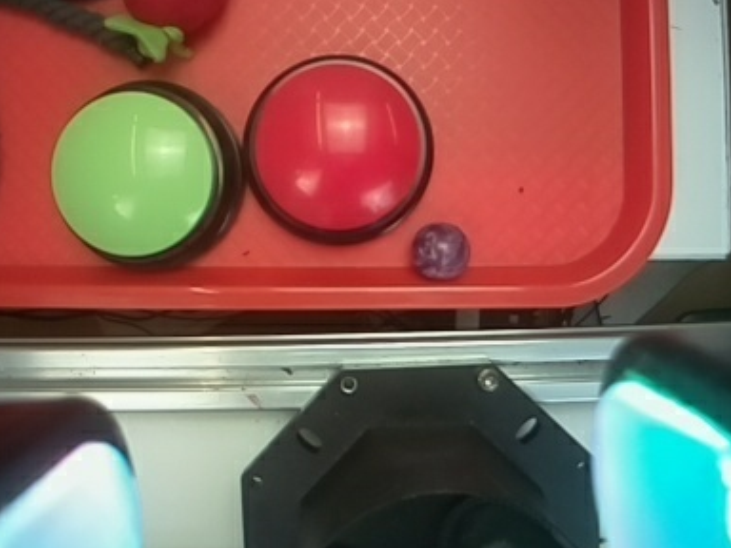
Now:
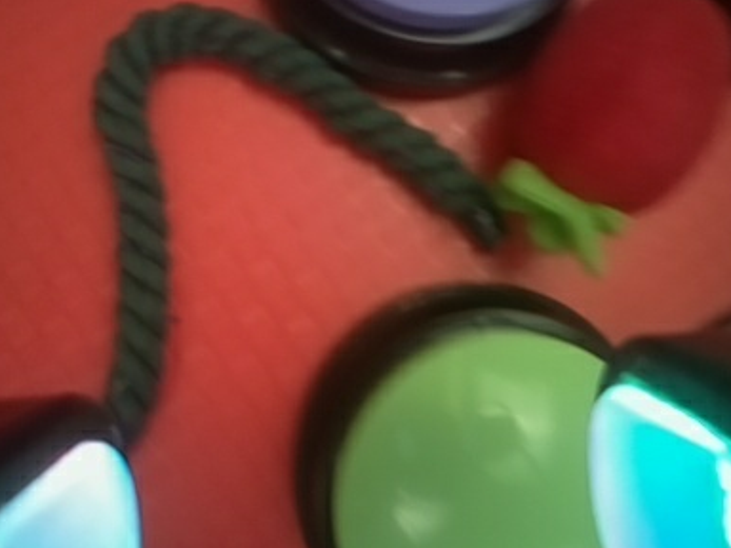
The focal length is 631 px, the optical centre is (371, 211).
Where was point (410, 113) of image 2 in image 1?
[91, 5]
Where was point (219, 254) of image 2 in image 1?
[11, 98]
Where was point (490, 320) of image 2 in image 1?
[117, 93]
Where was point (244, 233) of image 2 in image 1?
[21, 85]
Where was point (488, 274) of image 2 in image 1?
[145, 80]
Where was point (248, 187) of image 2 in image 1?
[19, 62]
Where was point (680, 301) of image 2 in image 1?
[256, 73]
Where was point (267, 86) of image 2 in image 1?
[19, 9]
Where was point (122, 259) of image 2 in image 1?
out of view
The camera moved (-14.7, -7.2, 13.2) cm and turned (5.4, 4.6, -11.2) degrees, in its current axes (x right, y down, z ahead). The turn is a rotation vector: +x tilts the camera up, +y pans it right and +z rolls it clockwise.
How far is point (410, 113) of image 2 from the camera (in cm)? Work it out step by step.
Same point in image 1: (91, 5)
Lens distortion: small
Without the rotation = (91, 5) rotated by (-5.4, -4.6, 11.2) degrees = (79, 7)
Shift in x = 79 - 410 = -331 px
Pixels from centre = 79 - 371 = -292 px
Depth = (focal length · move right - pixels from centre · move ahead) / shift = (631 · (-14.7) - (-292) · 13.2) / (-331) = (-9275.7 - (-3854.4)) / (-331) = -5421.3 / (-331) = 16.4 cm
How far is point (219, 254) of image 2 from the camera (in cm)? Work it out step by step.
Same point in image 1: (11, 98)
Lens distortion: too large to triangulate
Depth by eye ≈ 15.1 cm
